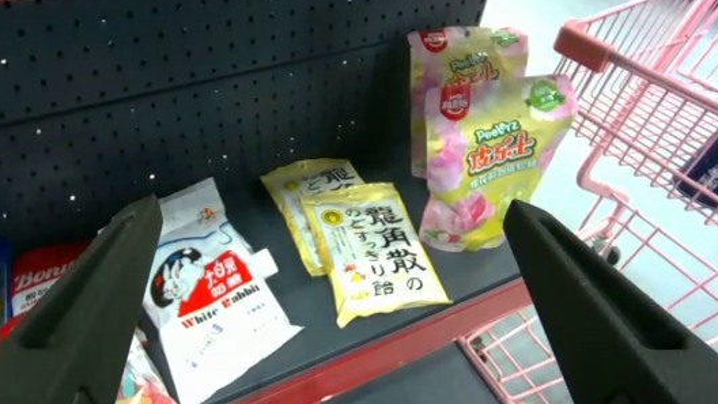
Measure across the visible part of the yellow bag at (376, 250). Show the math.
Physical span ≈ 12.2 cm
Edge pixels: (323, 266), (416, 238)
Span in pixels = √((416 − 323)² + (266 − 238)²) = 97 px
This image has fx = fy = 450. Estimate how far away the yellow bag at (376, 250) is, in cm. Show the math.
Depth = focal length × physical span / span in pixels = 450 × 12.2 / 97 = 56.6 cm
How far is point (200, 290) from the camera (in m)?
0.466
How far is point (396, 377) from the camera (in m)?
0.857
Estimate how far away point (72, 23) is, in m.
0.421
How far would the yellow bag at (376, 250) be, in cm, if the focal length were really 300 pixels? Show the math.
Depth = focal length × physical span / span in pixels = 300 × 12.2 / 97 = 37.7 cm
